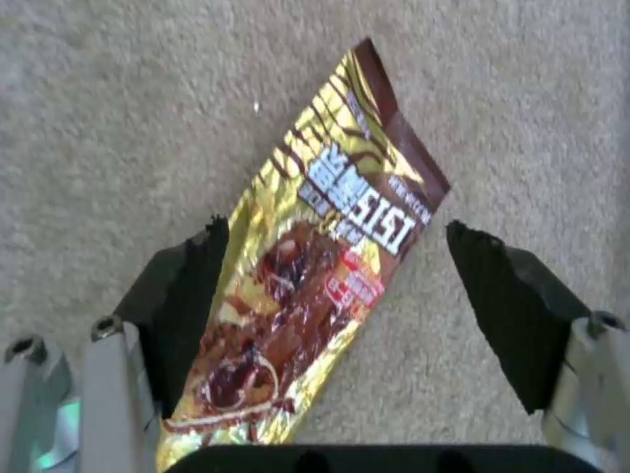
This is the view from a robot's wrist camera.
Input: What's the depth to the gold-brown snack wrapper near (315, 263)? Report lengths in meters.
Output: Around 0.139m.
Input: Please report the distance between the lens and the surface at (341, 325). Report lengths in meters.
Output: Maybe 0.145m.
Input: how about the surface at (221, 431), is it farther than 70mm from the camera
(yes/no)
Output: Yes
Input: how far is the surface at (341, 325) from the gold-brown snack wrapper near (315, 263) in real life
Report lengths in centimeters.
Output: Just about 2.5cm.
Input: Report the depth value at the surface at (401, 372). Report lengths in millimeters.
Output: It's 161mm away.
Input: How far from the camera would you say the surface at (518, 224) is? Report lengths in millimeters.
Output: The camera is 184mm from the surface at (518, 224).
